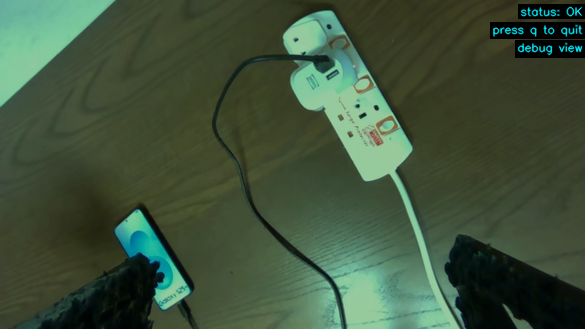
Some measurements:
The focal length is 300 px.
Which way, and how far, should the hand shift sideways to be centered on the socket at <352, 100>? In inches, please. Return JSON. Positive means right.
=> {"right_in": 2.7}
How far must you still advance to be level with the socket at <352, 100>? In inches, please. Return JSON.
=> {"answer_in": 10.4}
